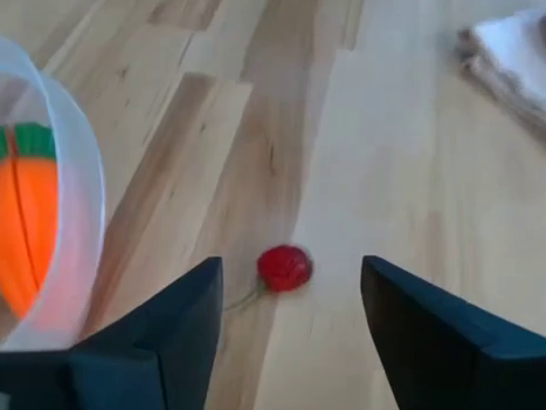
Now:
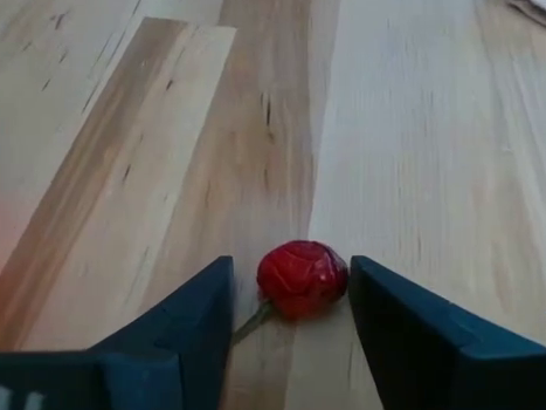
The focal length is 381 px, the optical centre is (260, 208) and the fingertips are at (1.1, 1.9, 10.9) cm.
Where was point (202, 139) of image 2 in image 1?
[225, 171]
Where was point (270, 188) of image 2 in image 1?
[269, 207]
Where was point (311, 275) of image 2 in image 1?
[291, 265]
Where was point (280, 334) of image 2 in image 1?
[269, 300]
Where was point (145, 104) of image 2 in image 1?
[186, 142]
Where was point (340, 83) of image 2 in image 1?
[326, 134]
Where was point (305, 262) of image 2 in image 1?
[287, 258]
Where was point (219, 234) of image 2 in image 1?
[233, 238]
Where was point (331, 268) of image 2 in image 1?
[303, 261]
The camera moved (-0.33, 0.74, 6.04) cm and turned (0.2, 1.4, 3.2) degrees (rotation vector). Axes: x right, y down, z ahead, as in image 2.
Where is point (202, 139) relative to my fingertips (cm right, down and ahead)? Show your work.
In image 1: (225, 171)
Lens distortion: small
With the camera's turn undone = (225, 171) rotated by (-0.2, -1.4, -3.2) degrees = (214, 175)
Disparity in y = 175 − 139 = 36 px
Pixels from centre = 175 − 208 = -33 px
Depth = (focal length × move down − pixels from centre × move ahead) / disparity = (381 × 0.74 − (-33) × 6.04) / 36 = (281.94 − (-199.32)) / 36 = 481.26 / 36 = 13.4 cm
Right of the camera = (x − centre x) × depth / focal length = (202 − 260) × 13.4 / 381 = -2.0 cm
Down from the camera = (y − centre y) × depth / focal length = (139 − 208) × 13.4 / 381 = -2.4 cm
From the fingertips = (right, down, depth) − fingertips = (-2.0, -2.4, 13.4) − (1.1, 1.9, 10.9) = (-3.1, -4.3, 2.5) cm
If I closed now, would that point be between the fingertips? no
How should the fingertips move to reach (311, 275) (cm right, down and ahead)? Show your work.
In image 1: (291, 265)
Lens distortion: small
With the camera's turn undone = (291, 265) rotated by (-0.2, -1.4, -3.2) degrees = (285, 265)
Disparity in x = 285 − 311 = -26 px
Pixels from centre = 285 − 260 = 25 px
Depth = (focal length × move right − pixels from centre × move ahead) / disparity = (381 × (-0.33) − 25 × 6.04) / (-26) = (-125.73 − 151) / (-26) = -276.73 / (-26) = 10.6 cm
Right of the camera = (x − centre x) × depth / focal length = (311 − 260) × 10.6 / 381 = 1.4 cm
Down from the camera = (y − centre y) × depth / focal length = (275 − 208) × 10.6 / 381 = 1.9 cm
From the fingertips = (right, down, depth) − fingertips = (1.4, 1.9, 10.6) − (1.1, 1.9, 10.9) = (0.3, 0.0, -0.3) cm
If I closed now, would that point be between the fingertips? yes
